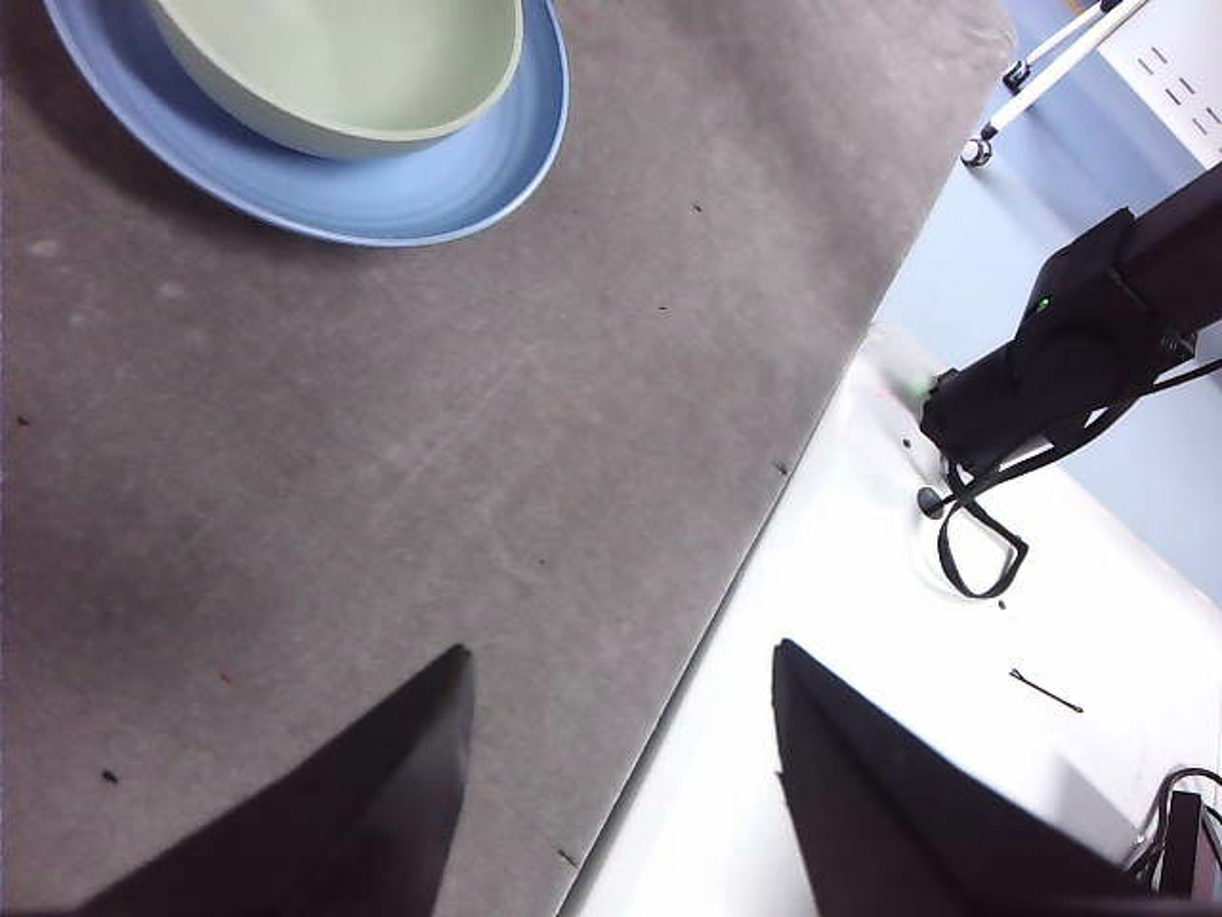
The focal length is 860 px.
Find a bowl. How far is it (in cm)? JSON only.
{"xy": [333, 77], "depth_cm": 40.3}
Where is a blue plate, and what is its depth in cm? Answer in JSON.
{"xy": [447, 190], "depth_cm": 41.1}
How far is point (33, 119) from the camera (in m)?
0.33
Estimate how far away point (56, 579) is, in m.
0.28
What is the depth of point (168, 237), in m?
0.34
